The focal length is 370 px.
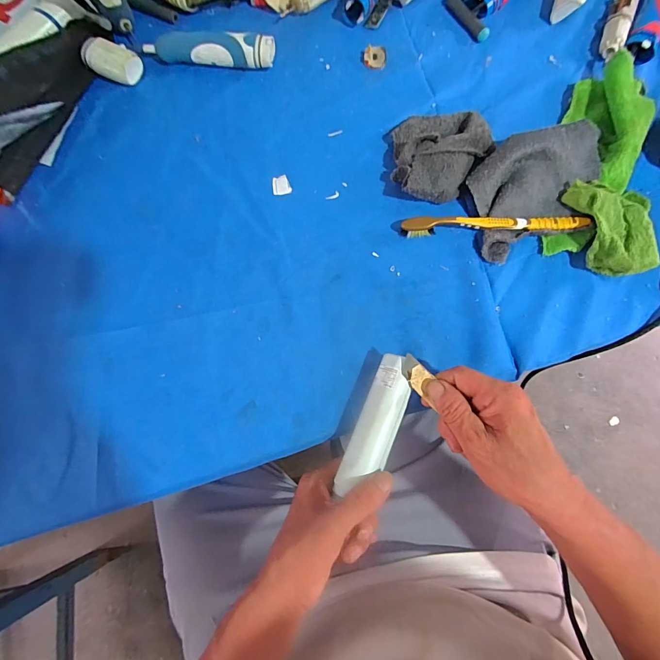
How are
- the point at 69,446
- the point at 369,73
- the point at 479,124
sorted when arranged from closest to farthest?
the point at 69,446
the point at 479,124
the point at 369,73

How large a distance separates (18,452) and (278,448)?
9.15 inches

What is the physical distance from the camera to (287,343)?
35.8cm

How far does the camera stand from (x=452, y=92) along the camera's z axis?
0.409 m

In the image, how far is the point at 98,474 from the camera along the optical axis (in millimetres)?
331

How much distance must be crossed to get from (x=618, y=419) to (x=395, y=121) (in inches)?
37.96

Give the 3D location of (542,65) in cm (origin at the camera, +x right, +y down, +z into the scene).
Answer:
(24.1, -30.1, 41.8)

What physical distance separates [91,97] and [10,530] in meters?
0.440

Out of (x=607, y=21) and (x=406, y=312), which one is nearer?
(x=406, y=312)

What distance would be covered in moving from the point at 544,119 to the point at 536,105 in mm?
21

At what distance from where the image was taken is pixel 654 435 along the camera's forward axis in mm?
931

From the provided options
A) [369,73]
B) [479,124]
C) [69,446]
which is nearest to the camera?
[69,446]

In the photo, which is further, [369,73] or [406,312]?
[369,73]

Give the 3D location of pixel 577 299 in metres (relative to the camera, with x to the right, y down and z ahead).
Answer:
(0.243, -0.030, 0.361)

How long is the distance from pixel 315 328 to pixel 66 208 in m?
0.288

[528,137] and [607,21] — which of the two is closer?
[528,137]

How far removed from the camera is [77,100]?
410 millimetres

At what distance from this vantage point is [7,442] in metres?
0.333

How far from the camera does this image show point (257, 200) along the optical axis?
0.386m

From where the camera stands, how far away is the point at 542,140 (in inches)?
14.14

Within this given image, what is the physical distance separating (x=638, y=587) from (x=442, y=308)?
0.803 feet

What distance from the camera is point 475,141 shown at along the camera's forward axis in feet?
1.215

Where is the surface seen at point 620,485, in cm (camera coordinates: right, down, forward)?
(70.6, 37.7, 89.5)
